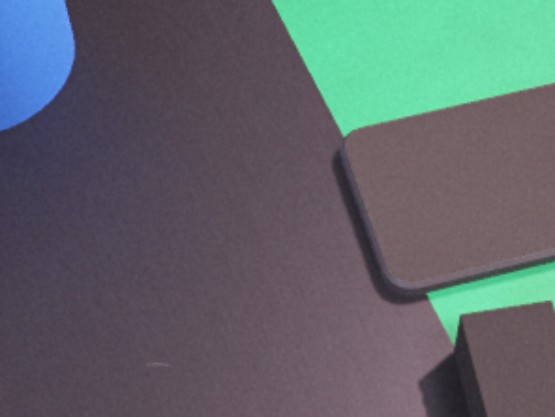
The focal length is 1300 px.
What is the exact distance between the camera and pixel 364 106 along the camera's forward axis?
1.643 feet

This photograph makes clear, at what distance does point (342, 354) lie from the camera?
44.2cm

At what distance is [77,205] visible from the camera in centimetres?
47.9

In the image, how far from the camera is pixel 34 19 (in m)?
0.472
